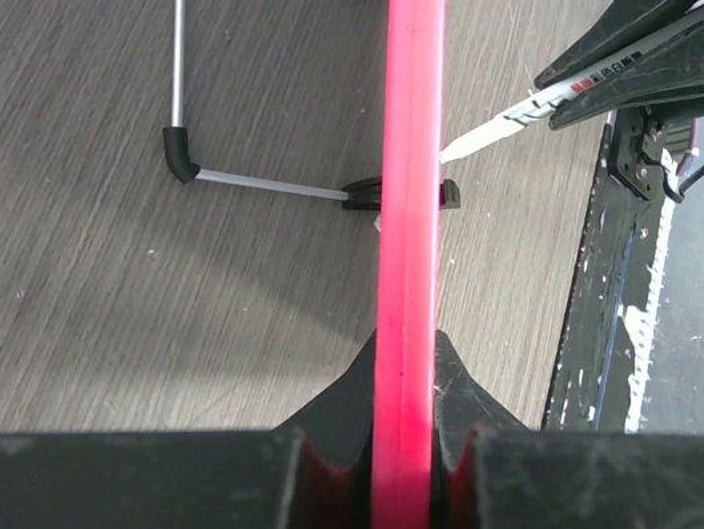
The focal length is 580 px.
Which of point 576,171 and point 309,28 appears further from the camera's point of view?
point 576,171

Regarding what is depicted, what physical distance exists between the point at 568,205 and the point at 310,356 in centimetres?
26.1

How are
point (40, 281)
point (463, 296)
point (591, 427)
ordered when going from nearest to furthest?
point (40, 281)
point (463, 296)
point (591, 427)

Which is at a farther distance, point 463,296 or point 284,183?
point 463,296

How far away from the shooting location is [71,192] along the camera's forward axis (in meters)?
0.258

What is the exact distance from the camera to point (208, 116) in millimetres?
293

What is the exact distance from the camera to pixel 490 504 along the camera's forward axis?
0.103 ft

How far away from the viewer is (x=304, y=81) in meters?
0.324

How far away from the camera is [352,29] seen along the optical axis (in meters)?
0.344

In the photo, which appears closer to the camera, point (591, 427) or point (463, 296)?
point (463, 296)

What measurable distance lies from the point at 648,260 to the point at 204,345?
0.424 metres

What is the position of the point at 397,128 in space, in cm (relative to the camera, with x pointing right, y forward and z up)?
(0.6, 7.0, 1.7)

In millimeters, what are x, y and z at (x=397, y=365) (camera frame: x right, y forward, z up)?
(6, 70, -12)

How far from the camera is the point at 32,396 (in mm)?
246

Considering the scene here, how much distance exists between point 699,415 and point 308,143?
503mm

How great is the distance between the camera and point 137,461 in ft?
0.115

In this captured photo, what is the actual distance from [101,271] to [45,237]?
25 mm

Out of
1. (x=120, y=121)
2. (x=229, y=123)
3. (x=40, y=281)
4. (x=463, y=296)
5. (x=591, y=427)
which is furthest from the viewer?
(x=591, y=427)

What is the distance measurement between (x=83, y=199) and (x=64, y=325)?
0.055 m

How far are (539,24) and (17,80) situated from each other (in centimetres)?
36.5

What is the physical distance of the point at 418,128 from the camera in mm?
70

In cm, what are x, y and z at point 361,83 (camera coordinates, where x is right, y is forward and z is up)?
(0.6, 34.5, 10.8)

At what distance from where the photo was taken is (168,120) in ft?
0.928
